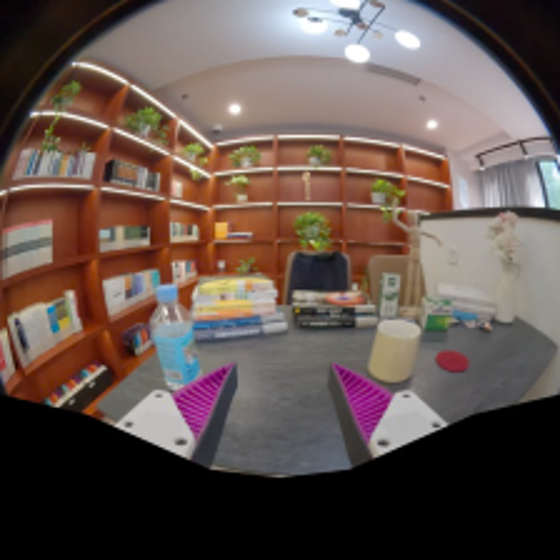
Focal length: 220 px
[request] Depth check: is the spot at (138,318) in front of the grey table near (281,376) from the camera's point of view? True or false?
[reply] False
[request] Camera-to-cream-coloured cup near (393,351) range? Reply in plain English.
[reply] The cream-coloured cup near (393,351) appears at a camera distance of 30 centimetres.
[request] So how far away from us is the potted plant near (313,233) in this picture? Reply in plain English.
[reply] From where the picture was taken, the potted plant near (313,233) is about 240 centimetres away.
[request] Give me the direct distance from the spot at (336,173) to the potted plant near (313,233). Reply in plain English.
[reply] The segment joining the spot at (336,173) and the potted plant near (313,233) has a length of 84 centimetres.
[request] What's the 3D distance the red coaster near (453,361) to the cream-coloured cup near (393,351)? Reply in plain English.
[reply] The cream-coloured cup near (393,351) lies at a distance from the red coaster near (453,361) of about 19 centimetres.
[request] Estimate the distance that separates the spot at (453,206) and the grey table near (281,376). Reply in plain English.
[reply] The direct distance between the spot at (453,206) and the grey table near (281,376) works out to 299 centimetres.
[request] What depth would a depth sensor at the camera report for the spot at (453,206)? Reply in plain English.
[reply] The camera depth at the spot at (453,206) is 201 centimetres.
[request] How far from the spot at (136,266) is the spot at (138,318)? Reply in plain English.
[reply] The actual distance between the spot at (138,318) and the spot at (136,266) is close to 48 centimetres.
